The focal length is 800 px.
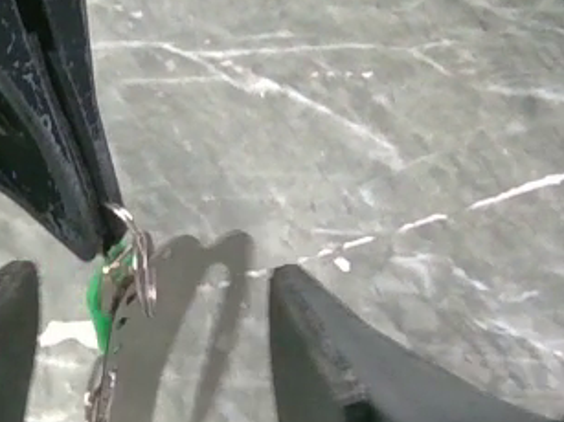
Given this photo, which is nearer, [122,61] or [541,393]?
[541,393]

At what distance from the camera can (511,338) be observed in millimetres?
385

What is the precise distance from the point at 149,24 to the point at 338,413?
1.392 feet

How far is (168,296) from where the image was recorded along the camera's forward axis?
377 millimetres

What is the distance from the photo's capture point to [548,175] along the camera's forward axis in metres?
0.441

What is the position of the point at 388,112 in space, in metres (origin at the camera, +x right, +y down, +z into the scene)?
(0.058, -0.055, 0.455)

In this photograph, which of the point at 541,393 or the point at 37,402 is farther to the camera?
the point at 541,393

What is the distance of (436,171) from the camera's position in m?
0.434

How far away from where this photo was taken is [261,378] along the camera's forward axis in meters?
0.361

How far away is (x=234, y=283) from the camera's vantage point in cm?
38.5

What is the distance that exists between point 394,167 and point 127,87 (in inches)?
6.11

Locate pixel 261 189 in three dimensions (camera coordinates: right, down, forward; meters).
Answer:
(-0.012, -0.011, 0.417)

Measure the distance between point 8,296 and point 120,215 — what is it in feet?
0.290

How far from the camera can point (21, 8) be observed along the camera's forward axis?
182mm

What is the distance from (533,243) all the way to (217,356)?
6.69 inches

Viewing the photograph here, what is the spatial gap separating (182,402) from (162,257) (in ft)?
0.242

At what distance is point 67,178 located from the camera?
19.5 centimetres

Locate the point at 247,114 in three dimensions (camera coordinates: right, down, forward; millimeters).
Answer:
(-21, -54, 444)

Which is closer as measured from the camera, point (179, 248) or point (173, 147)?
point (179, 248)

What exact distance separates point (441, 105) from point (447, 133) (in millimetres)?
19

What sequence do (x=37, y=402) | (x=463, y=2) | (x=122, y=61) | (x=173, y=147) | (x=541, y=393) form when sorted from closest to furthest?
(x=37, y=402) < (x=541, y=393) < (x=173, y=147) < (x=122, y=61) < (x=463, y=2)

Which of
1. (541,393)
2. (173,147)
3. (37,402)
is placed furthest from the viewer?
(173,147)

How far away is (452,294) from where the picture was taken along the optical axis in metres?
0.395
